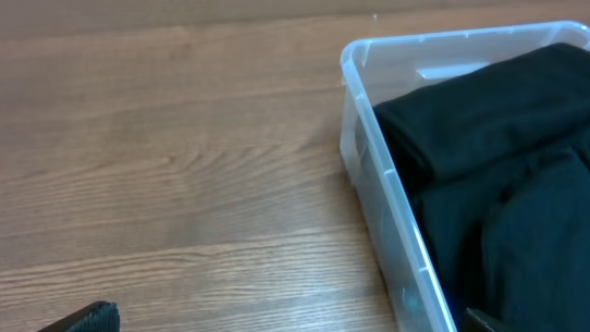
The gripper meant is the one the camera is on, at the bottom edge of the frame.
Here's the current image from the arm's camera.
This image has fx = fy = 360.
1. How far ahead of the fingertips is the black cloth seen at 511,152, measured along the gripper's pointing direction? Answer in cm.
21.7 centimeters
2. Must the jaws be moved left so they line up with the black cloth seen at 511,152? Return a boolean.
False
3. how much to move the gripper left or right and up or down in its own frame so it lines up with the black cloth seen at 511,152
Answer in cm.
Right by 19.3 centimeters / down by 2.6 centimeters
